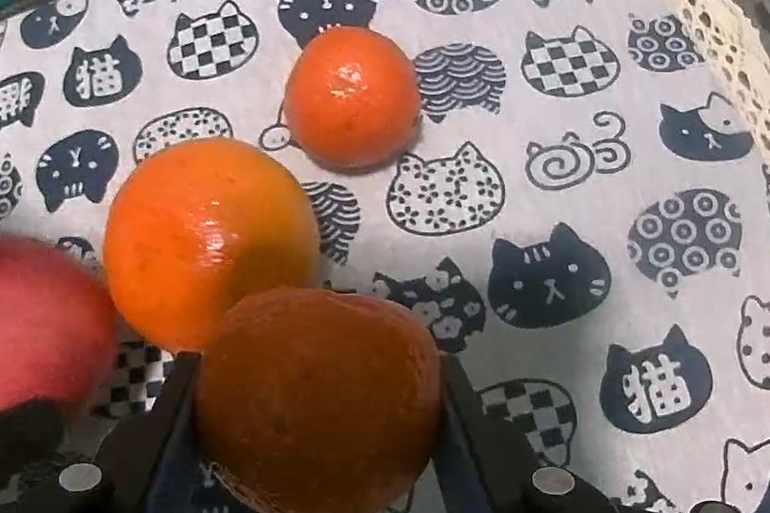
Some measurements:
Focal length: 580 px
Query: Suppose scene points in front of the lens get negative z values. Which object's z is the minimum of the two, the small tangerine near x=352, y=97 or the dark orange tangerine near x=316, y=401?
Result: the small tangerine
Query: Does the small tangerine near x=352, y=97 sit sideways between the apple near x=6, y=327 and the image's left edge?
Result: no
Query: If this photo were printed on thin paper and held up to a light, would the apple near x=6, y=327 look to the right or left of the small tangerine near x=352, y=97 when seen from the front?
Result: left
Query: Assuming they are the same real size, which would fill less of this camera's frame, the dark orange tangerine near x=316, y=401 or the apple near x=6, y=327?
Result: the apple
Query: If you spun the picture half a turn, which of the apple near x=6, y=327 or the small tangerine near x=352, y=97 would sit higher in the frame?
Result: the apple
